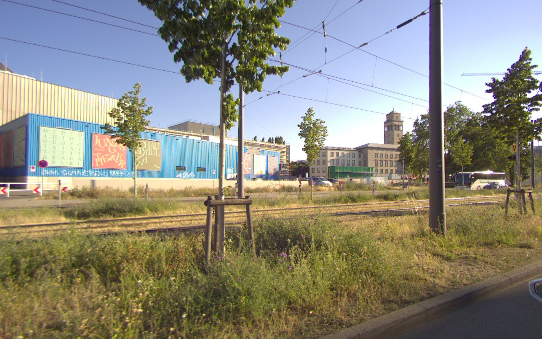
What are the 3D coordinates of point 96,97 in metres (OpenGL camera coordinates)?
(-34.30, 13.82, -53.95)

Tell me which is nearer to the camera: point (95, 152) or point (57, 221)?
point (57, 221)

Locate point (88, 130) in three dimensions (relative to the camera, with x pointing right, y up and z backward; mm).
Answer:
(-23362, 4968, -35167)

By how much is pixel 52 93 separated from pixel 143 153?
2297 cm

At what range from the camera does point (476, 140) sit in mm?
62406

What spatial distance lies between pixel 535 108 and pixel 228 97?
37.0 ft

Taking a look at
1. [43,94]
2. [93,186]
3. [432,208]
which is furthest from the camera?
[43,94]

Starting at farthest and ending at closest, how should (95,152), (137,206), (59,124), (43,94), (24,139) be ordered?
(43,94)
(95,152)
(59,124)
(24,139)
(137,206)

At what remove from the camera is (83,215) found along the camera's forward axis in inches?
433

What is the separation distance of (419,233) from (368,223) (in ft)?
7.64

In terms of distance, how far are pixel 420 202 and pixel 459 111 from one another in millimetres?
72067

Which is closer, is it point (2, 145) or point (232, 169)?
point (2, 145)

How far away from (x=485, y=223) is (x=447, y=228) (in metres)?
1.31

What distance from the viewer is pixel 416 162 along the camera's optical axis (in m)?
79.0

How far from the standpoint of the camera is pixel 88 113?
52.7 m

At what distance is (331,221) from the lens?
16.9 feet

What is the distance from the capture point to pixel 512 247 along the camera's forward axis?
5737 millimetres

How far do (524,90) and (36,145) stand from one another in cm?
4113

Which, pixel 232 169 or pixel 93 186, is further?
pixel 232 169

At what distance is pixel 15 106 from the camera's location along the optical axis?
44291 millimetres

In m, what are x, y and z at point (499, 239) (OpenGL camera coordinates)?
(5.05, -1.46, -6.19)

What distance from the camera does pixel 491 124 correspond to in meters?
10.6

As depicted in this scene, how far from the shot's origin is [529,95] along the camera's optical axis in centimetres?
970
